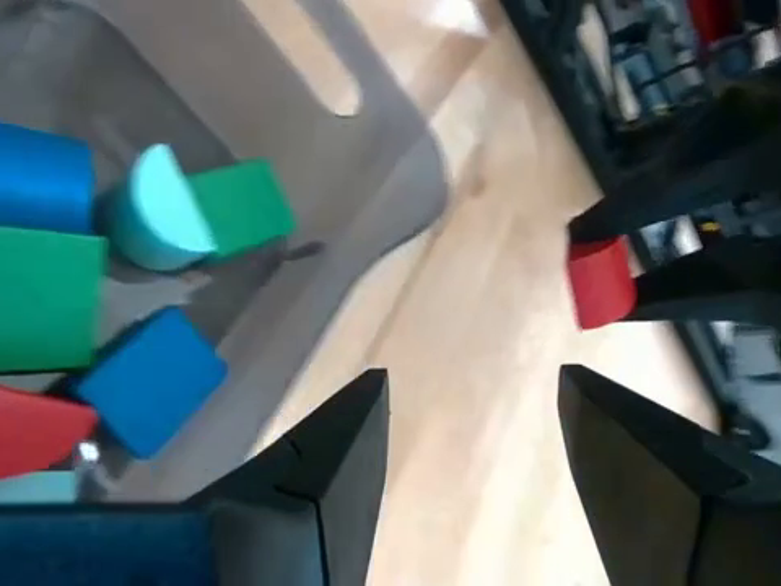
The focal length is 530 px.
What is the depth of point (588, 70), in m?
0.453
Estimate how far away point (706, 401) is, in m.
0.668
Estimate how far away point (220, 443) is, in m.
0.194
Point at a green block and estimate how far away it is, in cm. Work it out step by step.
Pixel: (31, 269)
Edge pixels: (21, 369), (37, 230)
Size in pixels = √((37 − 21)² + (369 − 230)²) = 140 px
Actual size ≈ 3.5 cm
Distance = focal length × actual size / size in pixels = 530 × 3.5 / 140 = 13.2 cm
